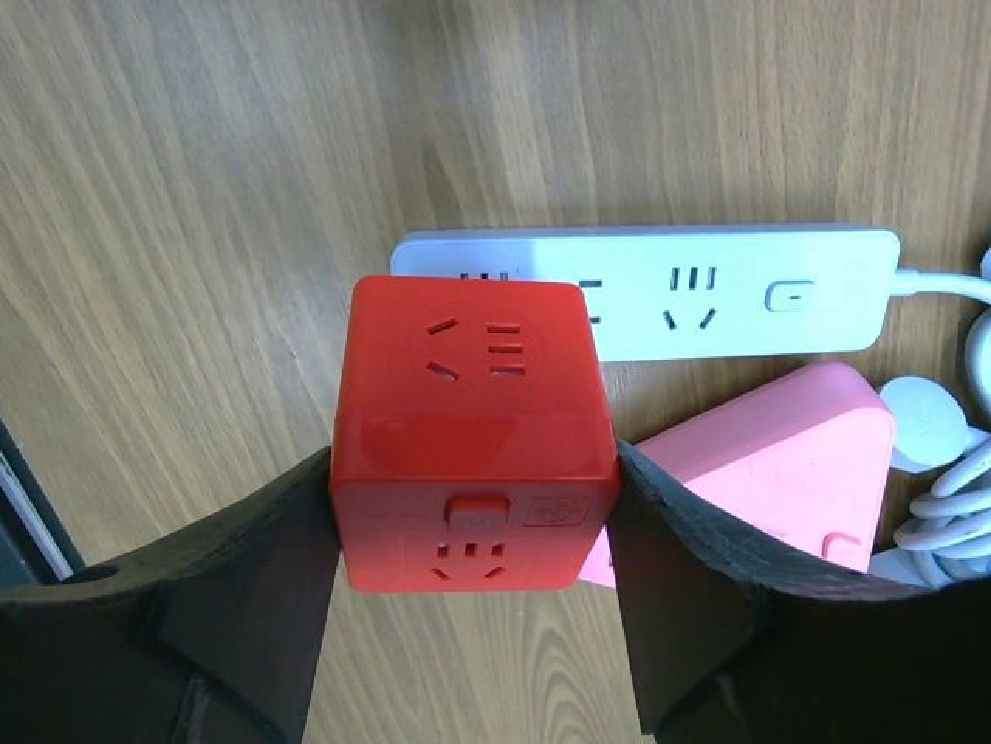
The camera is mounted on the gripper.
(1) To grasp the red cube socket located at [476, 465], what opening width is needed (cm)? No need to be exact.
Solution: The physical width of the red cube socket located at [476, 465] comes out to 6 cm.
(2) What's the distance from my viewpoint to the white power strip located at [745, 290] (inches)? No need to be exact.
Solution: In camera coordinates, the white power strip located at [745, 290] has a depth of 8 in.
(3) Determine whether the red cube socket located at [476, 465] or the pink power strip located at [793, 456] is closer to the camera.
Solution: Depth-wise, of the red cube socket located at [476, 465] and the pink power strip located at [793, 456], the nearer is the red cube socket.
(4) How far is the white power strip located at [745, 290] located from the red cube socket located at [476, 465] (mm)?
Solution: The white power strip located at [745, 290] and the red cube socket located at [476, 465] are 133 mm apart.
